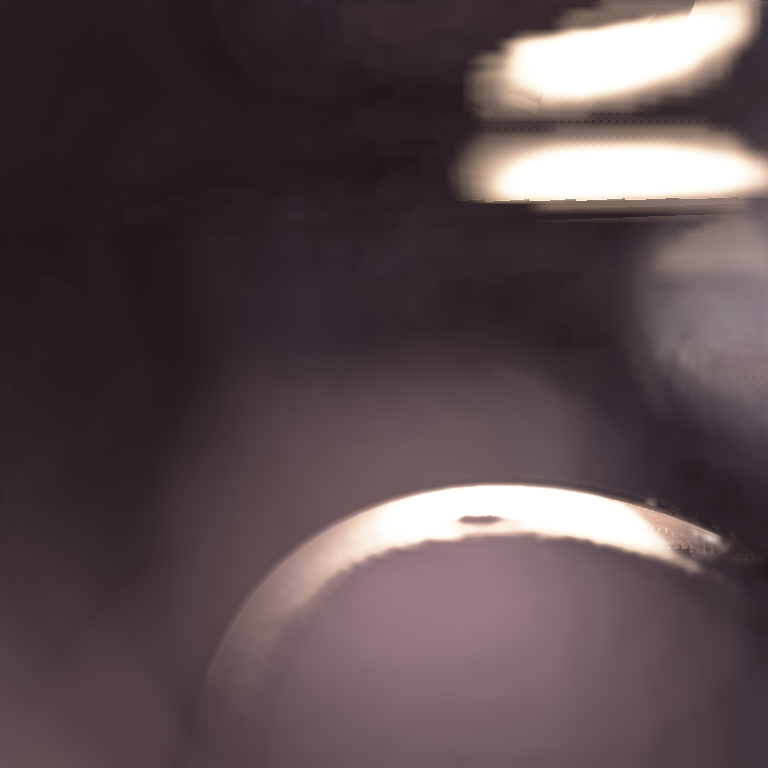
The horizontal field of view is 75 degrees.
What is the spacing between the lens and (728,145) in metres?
0.19

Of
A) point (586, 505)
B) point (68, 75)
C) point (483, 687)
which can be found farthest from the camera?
point (586, 505)

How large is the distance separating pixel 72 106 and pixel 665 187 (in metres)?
0.22

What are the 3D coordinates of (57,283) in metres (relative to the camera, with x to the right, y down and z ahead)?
(-0.086, -0.026, 0.131)

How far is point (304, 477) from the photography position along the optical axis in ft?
0.71

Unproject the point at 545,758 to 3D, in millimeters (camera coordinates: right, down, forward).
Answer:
(46, 106, 141)

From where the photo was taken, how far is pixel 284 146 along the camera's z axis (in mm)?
189

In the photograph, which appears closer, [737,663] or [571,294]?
[737,663]

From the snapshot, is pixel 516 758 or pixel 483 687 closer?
pixel 516 758

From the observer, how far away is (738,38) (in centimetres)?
16.4

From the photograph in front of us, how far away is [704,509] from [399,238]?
181 millimetres

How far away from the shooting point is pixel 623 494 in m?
0.24

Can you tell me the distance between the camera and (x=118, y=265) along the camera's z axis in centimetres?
15.3

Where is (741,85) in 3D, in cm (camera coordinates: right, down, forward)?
(12.6, -10.5, 17.6)

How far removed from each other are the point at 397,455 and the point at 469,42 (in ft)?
0.57

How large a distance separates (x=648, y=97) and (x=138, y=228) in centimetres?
19.3

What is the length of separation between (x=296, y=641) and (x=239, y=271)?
14.2 cm

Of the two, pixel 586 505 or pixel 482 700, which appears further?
pixel 586 505

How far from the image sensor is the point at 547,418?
9.81 inches

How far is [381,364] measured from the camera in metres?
0.24

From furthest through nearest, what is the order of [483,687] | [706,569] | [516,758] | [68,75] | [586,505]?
[586,505] → [706,569] → [483,687] → [516,758] → [68,75]

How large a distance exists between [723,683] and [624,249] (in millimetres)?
173

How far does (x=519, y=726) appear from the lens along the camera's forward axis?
5.92 inches
